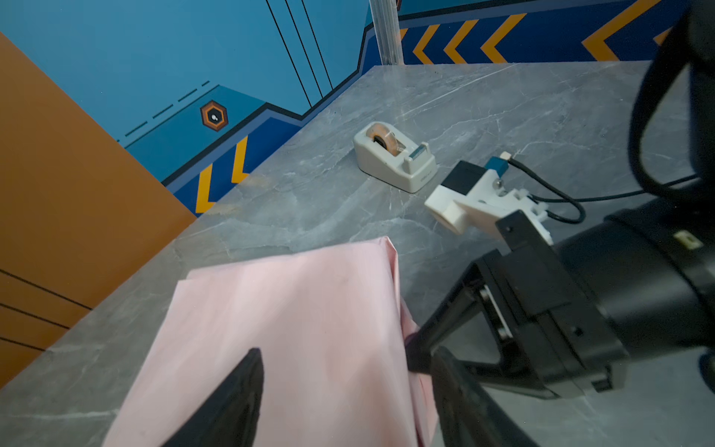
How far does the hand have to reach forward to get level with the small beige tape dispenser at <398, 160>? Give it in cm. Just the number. 26.3
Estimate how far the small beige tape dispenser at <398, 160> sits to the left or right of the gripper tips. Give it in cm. 6.9 to the right
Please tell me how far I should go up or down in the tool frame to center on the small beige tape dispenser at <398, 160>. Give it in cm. 0.6 up
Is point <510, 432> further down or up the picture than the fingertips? down
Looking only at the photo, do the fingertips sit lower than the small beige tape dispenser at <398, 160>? yes
